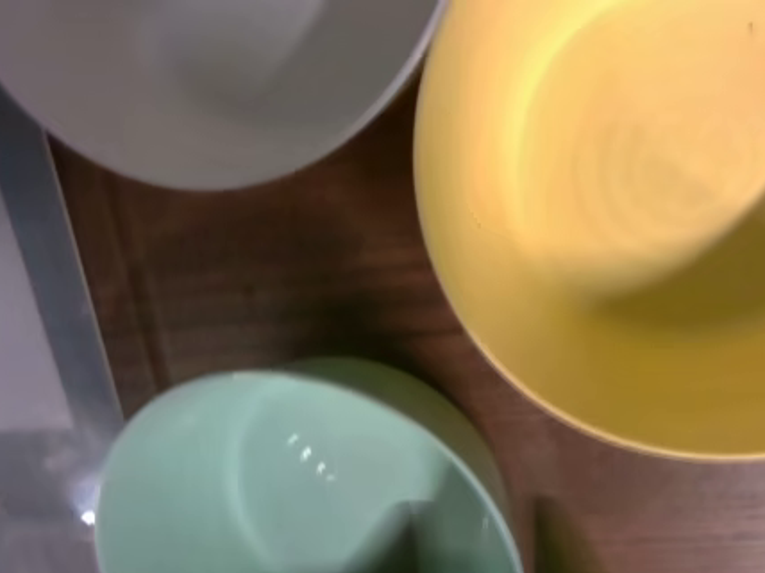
[request] Fingertips: closer than 20 cm to the green bowl @ (x=270, y=465)? Reply YES or NO.
[reply] YES
[request] sideways move needed to align with the yellow bowl @ (x=726, y=175)? Reply in plain English.
[reply] The horizontal offset in the image from the tool tip to the yellow bowl @ (x=726, y=175) is 6.7 cm to the right.
[request] Would moving the gripper 4 cm in its pointing direction leave it still before the yellow bowl @ (x=726, y=175)? Reply YES or NO.
[reply] YES
[request] What is the vertical displacement of the yellow bowl @ (x=726, y=175) from the gripper axis in the gripper's frame? Reply in plain English.
[reply] In the gripper's frame, the yellow bowl @ (x=726, y=175) sits relative to its pointing line, up or down, at 4.3 cm up.
